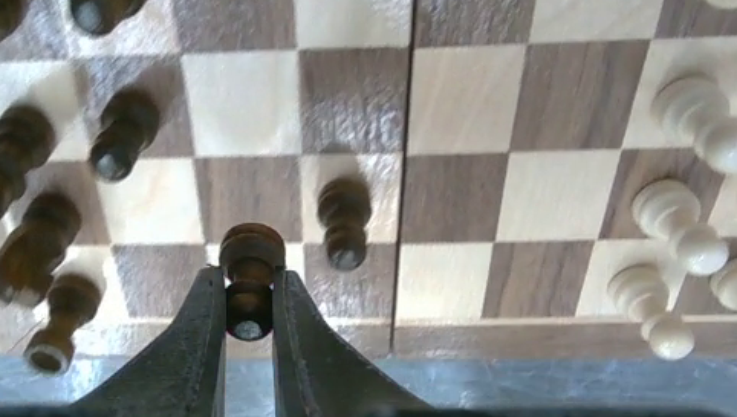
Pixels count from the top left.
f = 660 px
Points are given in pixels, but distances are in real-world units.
distance from the spot at (713, 23) to the spot at (551, 17): 3.9 centimetres
the spot at (479, 150) depth from viewpoint: 18.6 centimetres
dist the spot at (222, 304) to the spot at (479, 150): 9.5 centimetres
